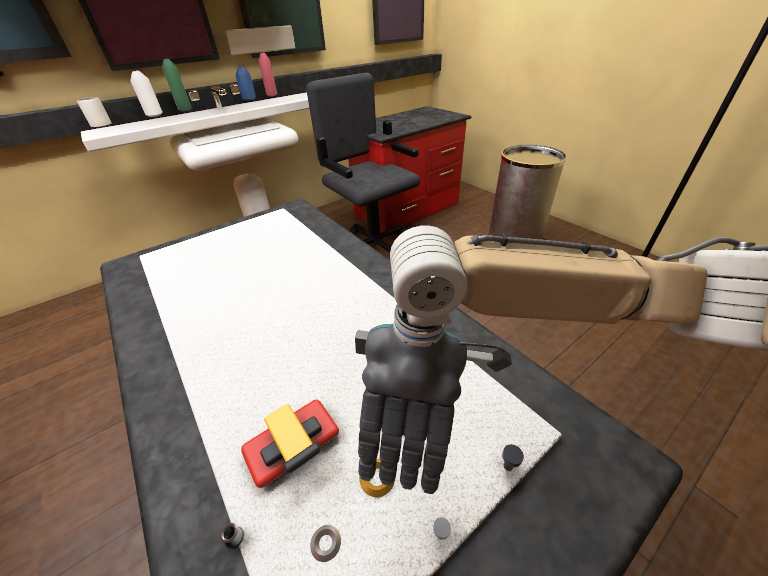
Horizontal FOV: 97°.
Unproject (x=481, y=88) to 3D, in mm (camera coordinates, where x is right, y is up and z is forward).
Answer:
(842, 1724, 2928)

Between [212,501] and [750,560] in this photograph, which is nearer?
[212,501]

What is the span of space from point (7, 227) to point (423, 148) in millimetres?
2671

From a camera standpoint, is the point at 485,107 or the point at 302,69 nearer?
the point at 302,69

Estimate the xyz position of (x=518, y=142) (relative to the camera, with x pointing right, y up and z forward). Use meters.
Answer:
(1.135, 1.228, 2.861)

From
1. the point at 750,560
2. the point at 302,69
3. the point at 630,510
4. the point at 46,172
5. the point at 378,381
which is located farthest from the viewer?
the point at 302,69

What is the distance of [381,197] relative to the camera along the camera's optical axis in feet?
6.995

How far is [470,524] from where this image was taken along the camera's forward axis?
1.908 feet

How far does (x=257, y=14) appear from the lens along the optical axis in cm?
217.8

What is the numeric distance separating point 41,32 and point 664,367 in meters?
3.512

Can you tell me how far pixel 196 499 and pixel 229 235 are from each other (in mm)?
1007

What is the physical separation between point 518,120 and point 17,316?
384.4 cm

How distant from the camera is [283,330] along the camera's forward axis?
0.958 m

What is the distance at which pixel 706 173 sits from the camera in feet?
6.556

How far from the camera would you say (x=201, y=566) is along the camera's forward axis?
0.564 meters

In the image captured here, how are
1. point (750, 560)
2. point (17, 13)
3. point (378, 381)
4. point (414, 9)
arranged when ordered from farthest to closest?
point (414, 9), point (17, 13), point (750, 560), point (378, 381)

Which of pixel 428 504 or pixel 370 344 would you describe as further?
pixel 428 504

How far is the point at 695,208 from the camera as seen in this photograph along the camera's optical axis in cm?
210.6

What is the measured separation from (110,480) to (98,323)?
44.42 inches

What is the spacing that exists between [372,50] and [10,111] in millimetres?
2369

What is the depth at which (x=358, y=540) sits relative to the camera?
57.1 centimetres

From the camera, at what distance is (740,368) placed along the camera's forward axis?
1645mm

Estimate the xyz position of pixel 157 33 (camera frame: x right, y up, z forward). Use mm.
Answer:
(-1299, 1459, 1943)
